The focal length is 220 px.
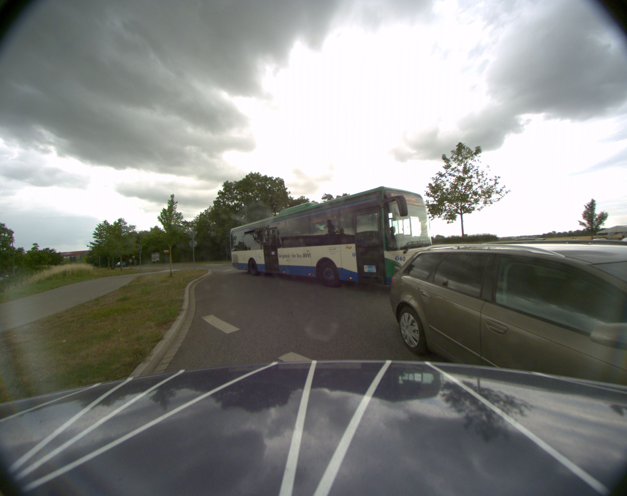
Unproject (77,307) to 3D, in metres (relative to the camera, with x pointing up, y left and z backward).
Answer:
(-1.80, 7.56, -7.02)

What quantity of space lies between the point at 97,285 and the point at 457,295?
1782 cm

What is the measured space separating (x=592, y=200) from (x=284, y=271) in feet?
121

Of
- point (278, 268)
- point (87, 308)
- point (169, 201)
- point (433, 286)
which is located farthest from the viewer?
point (169, 201)

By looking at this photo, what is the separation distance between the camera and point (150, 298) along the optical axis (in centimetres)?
797

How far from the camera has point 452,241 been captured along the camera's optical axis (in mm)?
16273

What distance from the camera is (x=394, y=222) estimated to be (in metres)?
5.21

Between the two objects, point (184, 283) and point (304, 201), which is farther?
point (304, 201)

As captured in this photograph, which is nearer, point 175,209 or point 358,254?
point 358,254

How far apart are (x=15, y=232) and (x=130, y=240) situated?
8598 mm

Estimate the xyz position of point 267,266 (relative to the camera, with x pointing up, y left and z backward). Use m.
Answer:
(-0.78, 2.34, -10.82)

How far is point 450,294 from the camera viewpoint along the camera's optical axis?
2700 millimetres

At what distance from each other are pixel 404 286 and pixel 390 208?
2.83 meters

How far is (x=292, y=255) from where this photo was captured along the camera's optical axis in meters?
9.14

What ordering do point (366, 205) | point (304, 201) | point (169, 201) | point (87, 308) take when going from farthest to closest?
point (304, 201) > point (169, 201) > point (87, 308) > point (366, 205)

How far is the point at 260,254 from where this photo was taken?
11338mm

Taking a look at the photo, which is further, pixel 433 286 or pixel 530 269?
pixel 433 286

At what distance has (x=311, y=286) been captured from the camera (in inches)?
342

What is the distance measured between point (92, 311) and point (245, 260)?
7037 mm

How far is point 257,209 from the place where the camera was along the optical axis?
4006 cm

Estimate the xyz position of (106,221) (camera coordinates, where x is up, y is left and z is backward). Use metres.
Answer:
(3.84, 27.69, -29.33)

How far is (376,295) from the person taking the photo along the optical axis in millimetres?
6855

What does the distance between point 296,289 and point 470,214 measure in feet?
60.0
